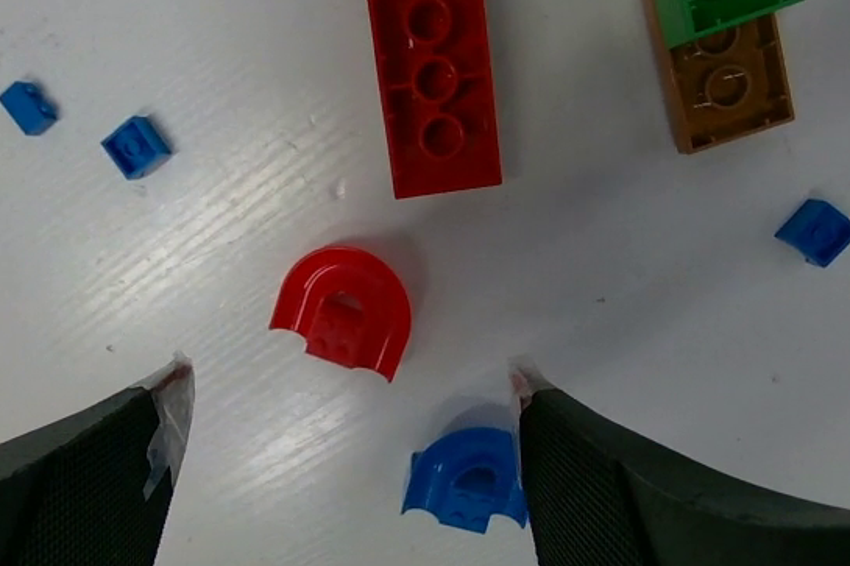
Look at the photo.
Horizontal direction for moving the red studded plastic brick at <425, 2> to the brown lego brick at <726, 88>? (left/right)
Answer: Right
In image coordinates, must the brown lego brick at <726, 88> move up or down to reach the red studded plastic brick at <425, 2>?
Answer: Up
